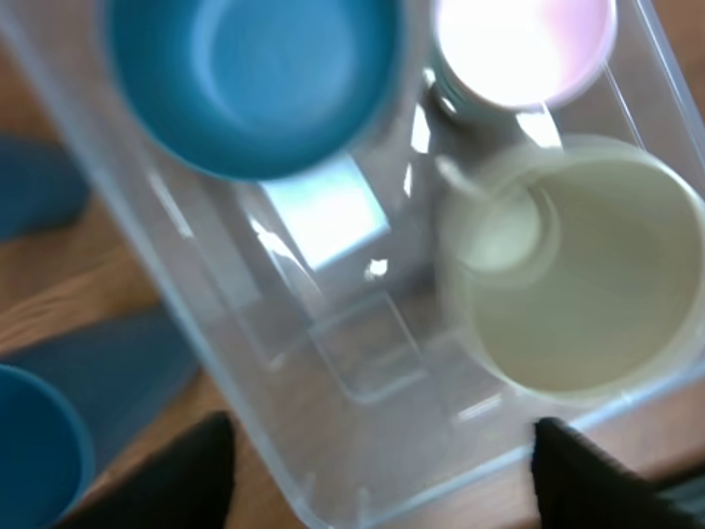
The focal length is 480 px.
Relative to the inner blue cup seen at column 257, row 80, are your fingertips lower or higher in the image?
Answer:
Lower
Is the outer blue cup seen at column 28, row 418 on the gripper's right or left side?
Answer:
Left
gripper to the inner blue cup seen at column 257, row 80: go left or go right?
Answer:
Left
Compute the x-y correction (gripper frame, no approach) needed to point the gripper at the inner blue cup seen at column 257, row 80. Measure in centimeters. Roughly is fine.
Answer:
9 centimeters to the left, 4 centimeters up
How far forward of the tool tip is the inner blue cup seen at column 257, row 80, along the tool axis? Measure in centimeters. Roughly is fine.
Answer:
Approx. 27 centimeters
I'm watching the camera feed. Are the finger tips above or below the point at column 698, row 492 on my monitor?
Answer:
Above
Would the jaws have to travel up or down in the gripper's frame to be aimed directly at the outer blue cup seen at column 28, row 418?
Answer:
Down
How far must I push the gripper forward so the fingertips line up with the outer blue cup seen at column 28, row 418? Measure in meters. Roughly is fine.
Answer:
Approx. 0.15 meters
